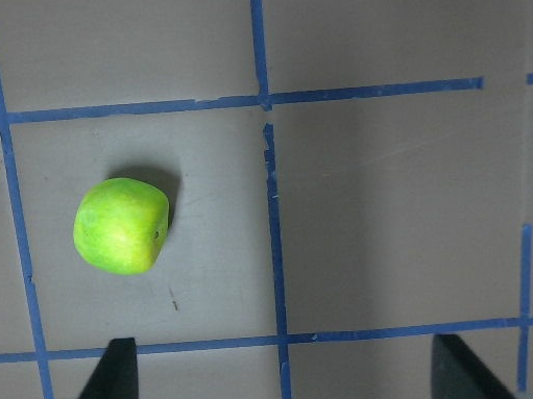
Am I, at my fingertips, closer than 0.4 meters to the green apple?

yep

